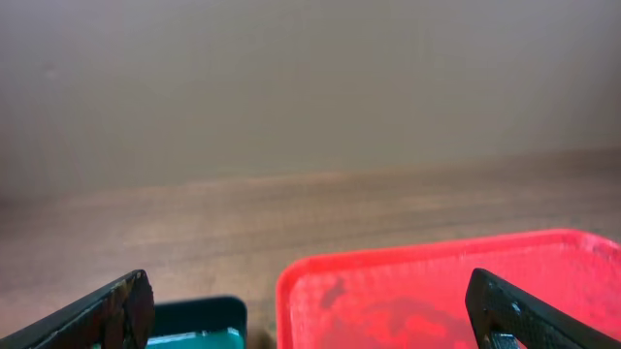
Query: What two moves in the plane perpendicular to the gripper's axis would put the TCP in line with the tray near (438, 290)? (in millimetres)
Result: right by 138 millimetres, down by 191 millimetres
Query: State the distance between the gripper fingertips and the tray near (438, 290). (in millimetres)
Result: 297 millimetres
